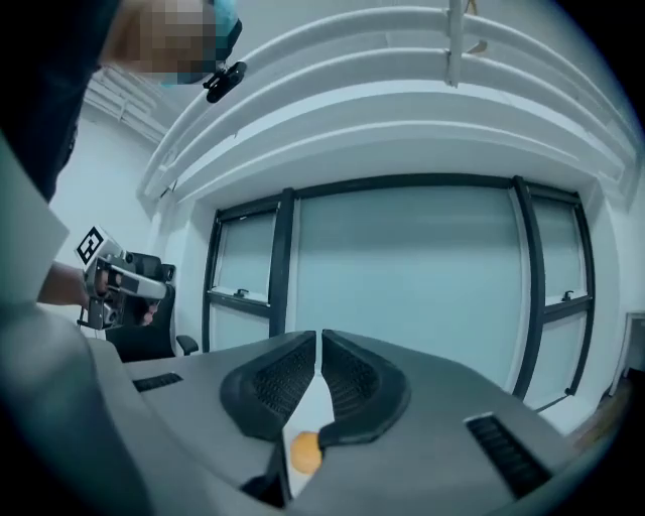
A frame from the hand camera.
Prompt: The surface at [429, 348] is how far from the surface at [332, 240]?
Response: 91.3 centimetres

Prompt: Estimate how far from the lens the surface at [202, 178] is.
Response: 119.8 centimetres

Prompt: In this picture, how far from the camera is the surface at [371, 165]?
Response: 81.9 centimetres

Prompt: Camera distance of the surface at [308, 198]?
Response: 114.1 centimetres

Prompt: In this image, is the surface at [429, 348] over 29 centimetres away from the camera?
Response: yep

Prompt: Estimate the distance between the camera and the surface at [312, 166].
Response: 86.6 centimetres

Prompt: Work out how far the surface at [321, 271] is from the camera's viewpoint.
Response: 101.5 centimetres

